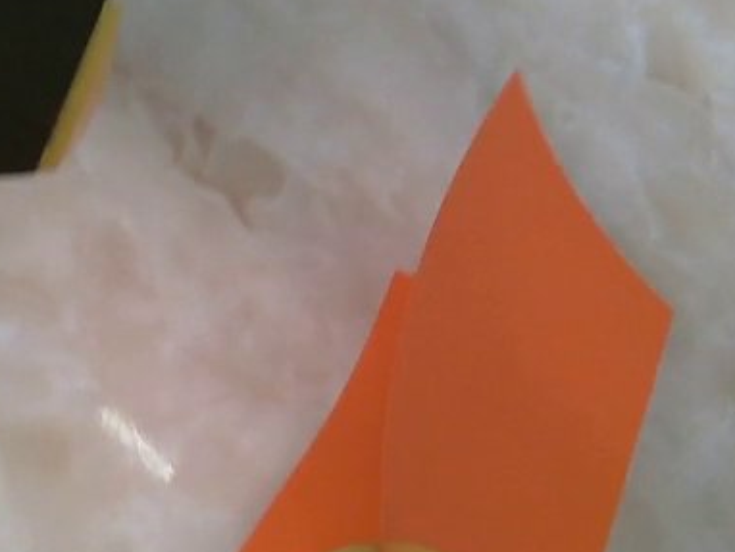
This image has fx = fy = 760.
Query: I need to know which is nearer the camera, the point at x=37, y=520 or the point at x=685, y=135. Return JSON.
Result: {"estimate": "point at x=37, y=520"}
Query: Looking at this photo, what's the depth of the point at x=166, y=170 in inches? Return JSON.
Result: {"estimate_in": 10.5}
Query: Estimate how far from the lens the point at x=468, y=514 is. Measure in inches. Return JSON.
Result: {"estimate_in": 10.0}
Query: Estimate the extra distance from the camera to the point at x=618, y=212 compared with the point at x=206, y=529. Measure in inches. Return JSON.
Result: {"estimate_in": 2.6}
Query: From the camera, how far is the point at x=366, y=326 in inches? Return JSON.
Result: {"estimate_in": 10.6}
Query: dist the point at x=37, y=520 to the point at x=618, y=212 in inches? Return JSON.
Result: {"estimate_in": 9.4}
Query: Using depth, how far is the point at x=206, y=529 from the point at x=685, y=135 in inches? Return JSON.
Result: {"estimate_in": 9.9}
